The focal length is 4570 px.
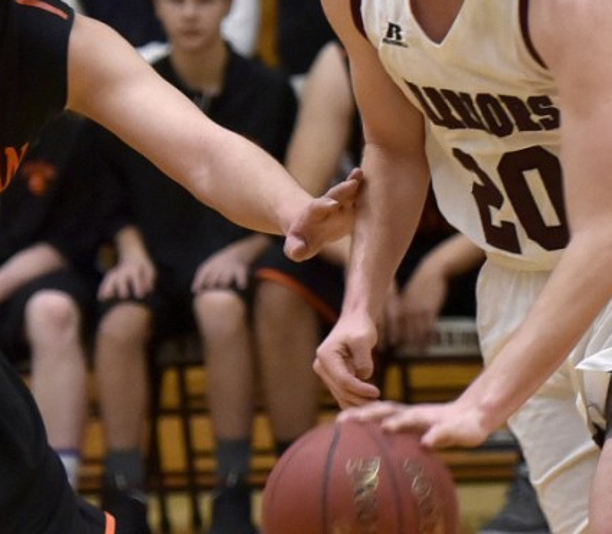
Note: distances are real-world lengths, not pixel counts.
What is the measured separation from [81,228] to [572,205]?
9265mm

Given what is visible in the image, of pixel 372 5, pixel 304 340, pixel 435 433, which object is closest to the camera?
pixel 435 433

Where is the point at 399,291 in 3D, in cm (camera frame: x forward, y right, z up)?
(1504, 31, -8)

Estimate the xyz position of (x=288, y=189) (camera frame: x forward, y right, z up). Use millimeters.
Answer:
(7402, -28, 126)

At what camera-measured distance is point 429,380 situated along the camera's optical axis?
1753 cm

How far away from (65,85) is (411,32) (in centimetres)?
99

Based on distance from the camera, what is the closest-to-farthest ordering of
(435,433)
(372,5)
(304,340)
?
(435,433), (372,5), (304,340)

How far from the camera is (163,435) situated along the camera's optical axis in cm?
1764

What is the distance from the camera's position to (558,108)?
22.9ft

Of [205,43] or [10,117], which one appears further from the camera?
[205,43]

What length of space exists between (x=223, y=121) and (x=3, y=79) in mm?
7439

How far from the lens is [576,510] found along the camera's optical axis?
741 centimetres

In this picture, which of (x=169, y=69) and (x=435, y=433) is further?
(x=169, y=69)

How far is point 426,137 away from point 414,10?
494 mm

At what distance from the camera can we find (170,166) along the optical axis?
7.74 m

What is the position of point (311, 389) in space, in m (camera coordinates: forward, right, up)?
(14.81, 0.02, -0.40)

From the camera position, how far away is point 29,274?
1525cm

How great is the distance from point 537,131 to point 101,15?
10.2 metres

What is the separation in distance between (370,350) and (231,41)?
32.4 ft

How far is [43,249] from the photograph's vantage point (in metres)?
15.4

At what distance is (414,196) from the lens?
24.5 ft

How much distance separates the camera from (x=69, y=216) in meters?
15.6

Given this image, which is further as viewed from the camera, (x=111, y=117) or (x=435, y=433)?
(x=111, y=117)
